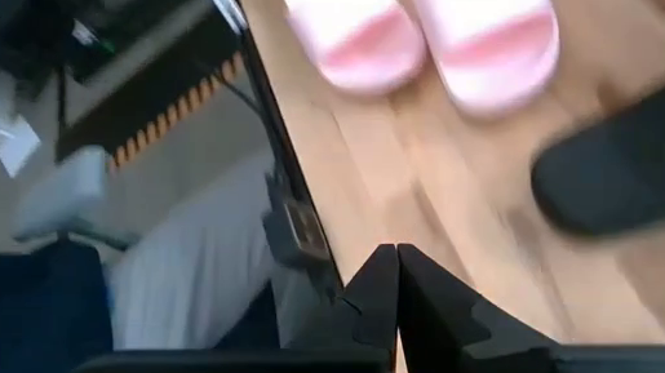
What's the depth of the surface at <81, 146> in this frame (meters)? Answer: about 2.274 m
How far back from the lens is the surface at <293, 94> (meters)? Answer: about 0.450 m
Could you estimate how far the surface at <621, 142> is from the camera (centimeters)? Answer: about 25.7 cm
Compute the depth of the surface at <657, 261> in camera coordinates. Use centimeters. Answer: about 24.8 cm
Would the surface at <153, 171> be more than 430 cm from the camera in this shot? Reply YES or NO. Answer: NO
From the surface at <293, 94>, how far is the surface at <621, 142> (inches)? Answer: about 12.0 in
